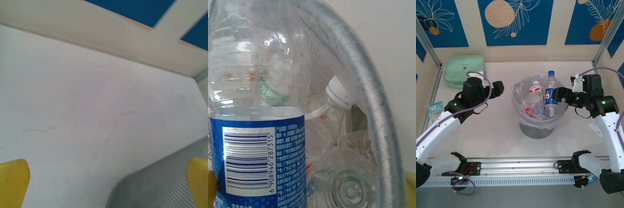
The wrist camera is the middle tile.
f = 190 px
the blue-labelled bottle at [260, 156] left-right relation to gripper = left
